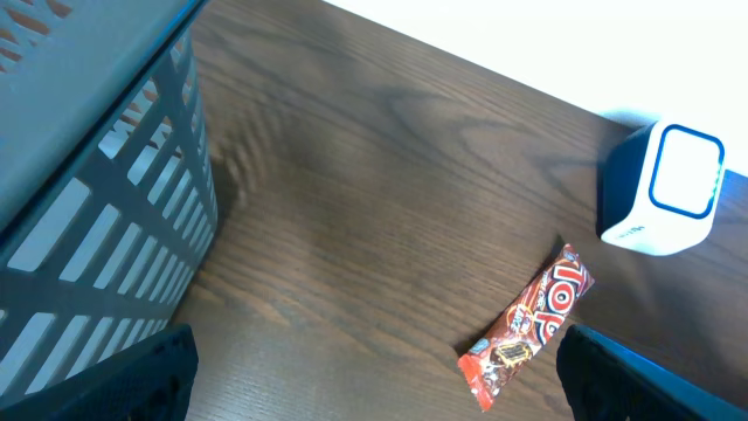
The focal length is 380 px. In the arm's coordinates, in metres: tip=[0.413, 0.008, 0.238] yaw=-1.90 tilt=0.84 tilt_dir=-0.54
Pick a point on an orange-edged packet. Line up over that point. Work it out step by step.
Orange-edged packet: at (526, 326)
Going straight down, the gripper lands at: (307, 351)
Error right in the image ~ 0.194 m
Error up in the image ~ 0.022 m
Image right, in the arm's axes = (cos(yaw), sin(yaw)) = (cos(-1.90), sin(-1.90)) = (-0.323, -0.946)
Image up, in the arm's axes = (-sin(yaw), cos(yaw)) = (0.946, -0.323)
Move = error right * image right + error up * image up = 0.194 * (-0.323, -0.946) + 0.022 * (0.946, -0.323) = (-0.042, -0.191) m
New position = tip + move = (0.413, 0.008) + (-0.042, -0.191) = (0.371, -0.183) m
Length of the move = sqrt((-0.042)**2 + (-0.191)**2) = 0.196 m
Lined up to begin with (within 0.02 m)? 0.196 >= 0.02, so no
